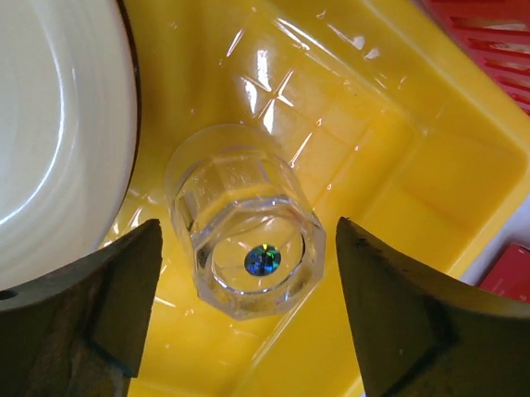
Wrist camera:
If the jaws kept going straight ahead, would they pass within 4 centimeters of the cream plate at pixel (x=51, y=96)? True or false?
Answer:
false
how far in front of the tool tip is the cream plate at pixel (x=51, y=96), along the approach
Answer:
2.7 centimeters
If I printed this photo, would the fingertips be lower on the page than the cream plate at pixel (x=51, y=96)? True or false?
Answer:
true
